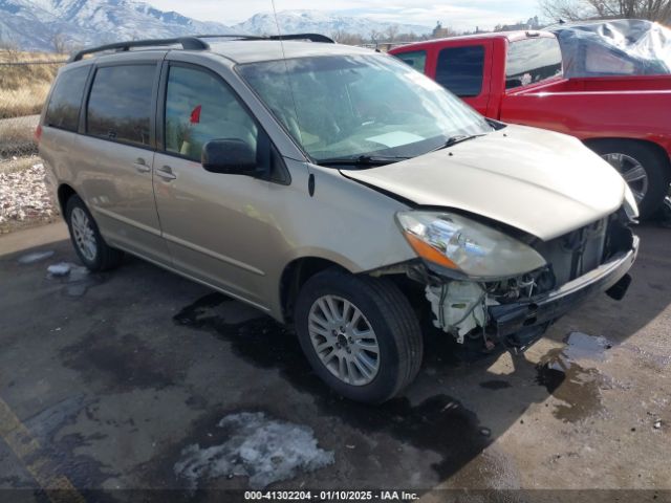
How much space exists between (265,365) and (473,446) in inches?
54.2

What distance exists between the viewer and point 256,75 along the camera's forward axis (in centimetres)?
316

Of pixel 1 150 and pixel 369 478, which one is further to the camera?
pixel 1 150

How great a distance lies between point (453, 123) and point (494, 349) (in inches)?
66.4

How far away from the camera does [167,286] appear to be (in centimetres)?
464

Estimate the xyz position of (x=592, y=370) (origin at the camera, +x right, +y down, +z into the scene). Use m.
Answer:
(1.50, 0.69, 3.10)

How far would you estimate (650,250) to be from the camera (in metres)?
4.69

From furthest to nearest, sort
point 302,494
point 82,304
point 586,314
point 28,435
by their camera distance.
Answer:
point 82,304
point 586,314
point 28,435
point 302,494

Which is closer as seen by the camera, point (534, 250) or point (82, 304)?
point (534, 250)

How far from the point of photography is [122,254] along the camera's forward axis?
500 centimetres

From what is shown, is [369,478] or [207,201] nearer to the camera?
[369,478]

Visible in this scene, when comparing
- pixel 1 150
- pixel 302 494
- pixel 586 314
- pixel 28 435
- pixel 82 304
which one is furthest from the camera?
pixel 1 150

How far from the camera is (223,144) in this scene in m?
2.80

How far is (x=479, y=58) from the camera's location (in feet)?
19.0

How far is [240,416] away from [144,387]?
725mm

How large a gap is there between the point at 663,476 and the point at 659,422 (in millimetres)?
390

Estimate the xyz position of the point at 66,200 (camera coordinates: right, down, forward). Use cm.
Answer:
(-257, -49, 509)

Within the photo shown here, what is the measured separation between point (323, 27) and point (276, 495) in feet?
21.2

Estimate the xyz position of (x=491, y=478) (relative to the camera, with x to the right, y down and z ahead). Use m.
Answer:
(0.70, 1.03, 2.40)

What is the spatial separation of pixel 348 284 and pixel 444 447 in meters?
0.92

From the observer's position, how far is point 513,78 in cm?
577

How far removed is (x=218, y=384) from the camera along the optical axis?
3209 millimetres

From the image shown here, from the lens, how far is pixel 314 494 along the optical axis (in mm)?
2373
